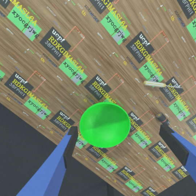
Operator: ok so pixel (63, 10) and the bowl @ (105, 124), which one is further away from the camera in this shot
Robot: The bowl @ (105, 124)
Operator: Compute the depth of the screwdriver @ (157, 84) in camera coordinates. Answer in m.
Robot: Roughly 0.354 metres
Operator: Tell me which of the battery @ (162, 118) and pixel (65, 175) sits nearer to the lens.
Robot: The battery @ (162, 118)
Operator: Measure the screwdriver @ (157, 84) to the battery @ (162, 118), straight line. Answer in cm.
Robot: Roughly 12.7 centimetres
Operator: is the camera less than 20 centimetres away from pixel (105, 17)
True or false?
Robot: False
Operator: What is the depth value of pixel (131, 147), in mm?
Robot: Roughly 446 millimetres
